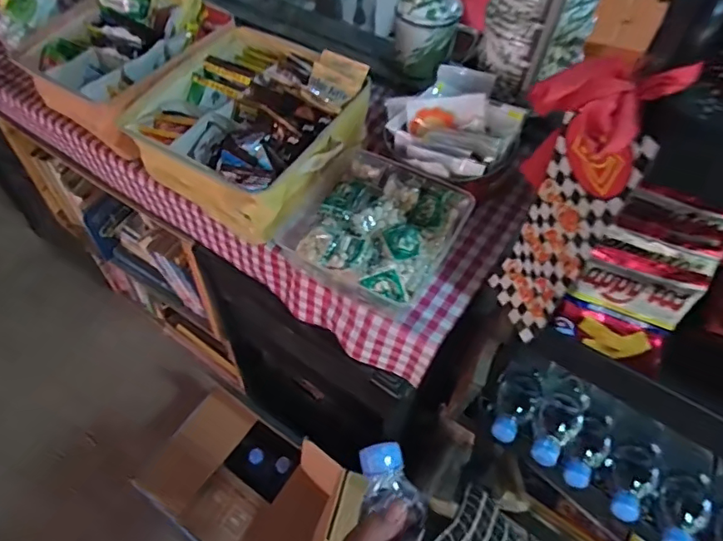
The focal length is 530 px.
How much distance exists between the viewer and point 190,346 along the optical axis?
1639mm

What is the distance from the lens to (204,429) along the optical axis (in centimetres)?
118.7

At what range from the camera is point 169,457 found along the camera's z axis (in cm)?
116.1

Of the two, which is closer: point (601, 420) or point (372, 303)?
point (372, 303)

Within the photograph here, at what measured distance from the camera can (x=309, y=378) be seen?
1128mm

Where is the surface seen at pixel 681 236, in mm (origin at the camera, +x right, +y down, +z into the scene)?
(361, -40, 626)

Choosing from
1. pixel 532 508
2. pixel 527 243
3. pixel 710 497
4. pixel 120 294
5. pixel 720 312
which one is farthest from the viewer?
pixel 120 294

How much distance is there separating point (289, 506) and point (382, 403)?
392mm

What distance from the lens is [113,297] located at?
1.792 meters

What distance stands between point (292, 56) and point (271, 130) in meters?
0.246

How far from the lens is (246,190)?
2.080 feet

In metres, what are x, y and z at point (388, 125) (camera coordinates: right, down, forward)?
(0.040, -0.217, 0.772)

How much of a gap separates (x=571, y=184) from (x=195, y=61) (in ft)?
2.040

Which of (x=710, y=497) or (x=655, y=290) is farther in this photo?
(x=710, y=497)

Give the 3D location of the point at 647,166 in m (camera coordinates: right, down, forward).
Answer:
(0.215, -0.079, 0.411)

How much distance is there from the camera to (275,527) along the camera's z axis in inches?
43.65

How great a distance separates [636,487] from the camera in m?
0.779

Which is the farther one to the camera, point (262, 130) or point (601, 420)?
point (601, 420)

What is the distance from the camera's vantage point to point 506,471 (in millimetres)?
1052

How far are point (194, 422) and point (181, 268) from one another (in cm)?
36.5

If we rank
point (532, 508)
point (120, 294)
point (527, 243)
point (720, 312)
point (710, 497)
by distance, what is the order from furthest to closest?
point (120, 294) > point (532, 508) > point (710, 497) > point (720, 312) > point (527, 243)

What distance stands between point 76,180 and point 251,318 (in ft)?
1.811

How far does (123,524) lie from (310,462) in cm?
62.5
